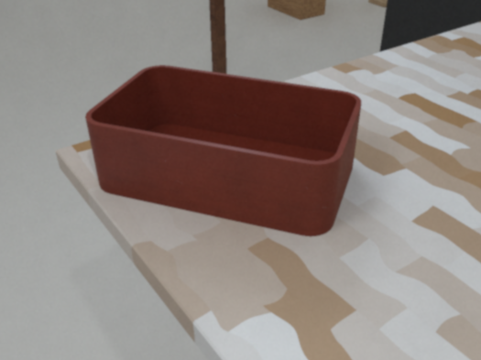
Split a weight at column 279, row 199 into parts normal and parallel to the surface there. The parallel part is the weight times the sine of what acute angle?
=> 90 deg
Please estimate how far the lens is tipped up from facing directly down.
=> 56 deg
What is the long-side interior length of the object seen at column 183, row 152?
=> 26.5 cm
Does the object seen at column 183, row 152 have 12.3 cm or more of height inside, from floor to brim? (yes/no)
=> no
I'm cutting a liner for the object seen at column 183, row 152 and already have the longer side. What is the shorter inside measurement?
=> 15.6 cm
